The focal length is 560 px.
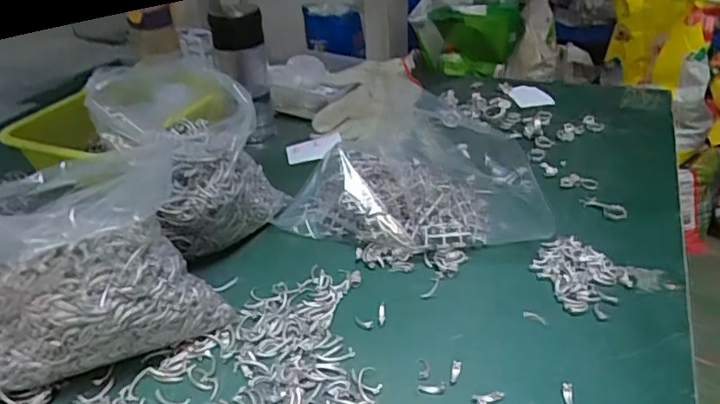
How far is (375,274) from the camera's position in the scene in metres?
0.542

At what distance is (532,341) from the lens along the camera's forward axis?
46.0 centimetres

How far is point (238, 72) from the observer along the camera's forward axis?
2.611 feet

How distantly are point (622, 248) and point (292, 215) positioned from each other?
341mm

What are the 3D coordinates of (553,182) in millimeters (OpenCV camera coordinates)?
(227, -23, 662)

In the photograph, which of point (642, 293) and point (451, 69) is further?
point (451, 69)

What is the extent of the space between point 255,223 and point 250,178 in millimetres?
52

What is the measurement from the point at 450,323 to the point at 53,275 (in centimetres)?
31.0

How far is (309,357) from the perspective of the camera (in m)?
0.455

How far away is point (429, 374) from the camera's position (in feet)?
1.422

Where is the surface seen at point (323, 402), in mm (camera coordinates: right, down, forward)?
(-27, 148, 414)

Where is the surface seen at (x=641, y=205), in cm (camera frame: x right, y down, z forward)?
(30.5, 0.4, 61.1)

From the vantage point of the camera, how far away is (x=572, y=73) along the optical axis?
183.6cm

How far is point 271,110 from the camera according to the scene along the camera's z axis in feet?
2.641

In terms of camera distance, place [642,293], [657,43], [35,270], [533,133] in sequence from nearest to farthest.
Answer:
[35,270], [642,293], [533,133], [657,43]

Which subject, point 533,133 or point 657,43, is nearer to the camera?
point 533,133

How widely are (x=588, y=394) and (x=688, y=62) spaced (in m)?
1.366

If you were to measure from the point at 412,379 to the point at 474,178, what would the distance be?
0.936 ft

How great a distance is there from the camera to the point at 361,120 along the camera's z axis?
32.24 inches

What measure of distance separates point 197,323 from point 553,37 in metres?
1.558

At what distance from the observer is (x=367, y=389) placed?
1.394 ft

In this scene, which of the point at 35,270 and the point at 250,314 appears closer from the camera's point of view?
the point at 35,270

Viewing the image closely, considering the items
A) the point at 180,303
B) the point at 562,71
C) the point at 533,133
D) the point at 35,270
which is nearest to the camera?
the point at 35,270
